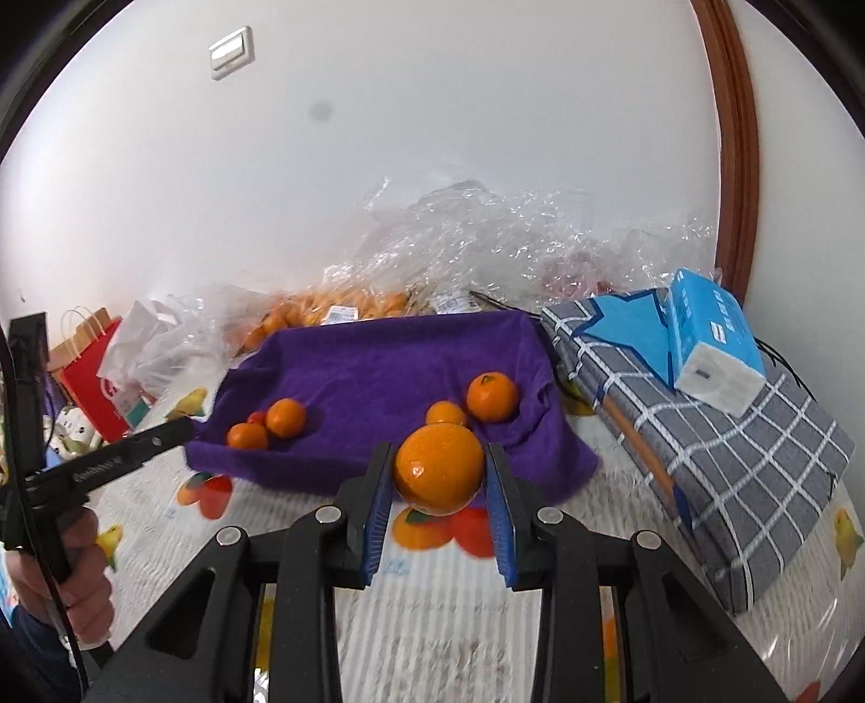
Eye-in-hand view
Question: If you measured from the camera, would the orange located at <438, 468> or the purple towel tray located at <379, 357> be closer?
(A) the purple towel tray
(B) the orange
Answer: (B) the orange

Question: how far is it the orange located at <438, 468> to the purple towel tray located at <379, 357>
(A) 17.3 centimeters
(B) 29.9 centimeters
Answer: (B) 29.9 centimeters

